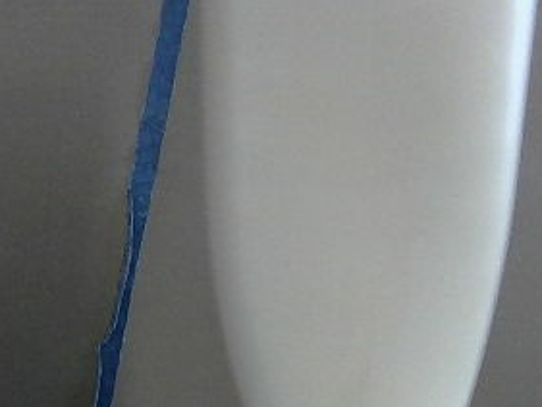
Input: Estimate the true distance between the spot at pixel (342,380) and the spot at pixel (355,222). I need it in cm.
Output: 2.7 cm
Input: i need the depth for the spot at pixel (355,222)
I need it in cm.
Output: 15.0 cm
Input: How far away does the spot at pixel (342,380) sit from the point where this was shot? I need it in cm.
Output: 15.0 cm
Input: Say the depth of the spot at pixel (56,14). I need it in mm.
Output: 341 mm
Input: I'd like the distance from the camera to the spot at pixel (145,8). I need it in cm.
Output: 34.5 cm
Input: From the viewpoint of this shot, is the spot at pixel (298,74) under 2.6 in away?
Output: nope
